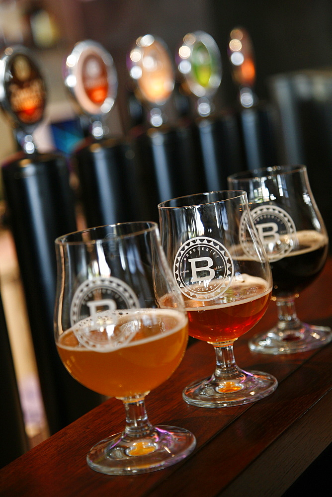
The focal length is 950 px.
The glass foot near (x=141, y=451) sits 0.605 meters from the camera.
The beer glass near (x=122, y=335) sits 0.580 meters from the camera.
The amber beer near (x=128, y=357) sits 0.580 meters from the camera.
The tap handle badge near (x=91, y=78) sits 1.223 meters from the camera.
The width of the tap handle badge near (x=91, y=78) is 0.067 meters.
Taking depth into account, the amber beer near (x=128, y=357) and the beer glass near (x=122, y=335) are 0.014 meters apart.
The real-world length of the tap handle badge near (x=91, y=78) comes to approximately 0.101 meters.
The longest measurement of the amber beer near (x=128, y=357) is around 0.078 meters.
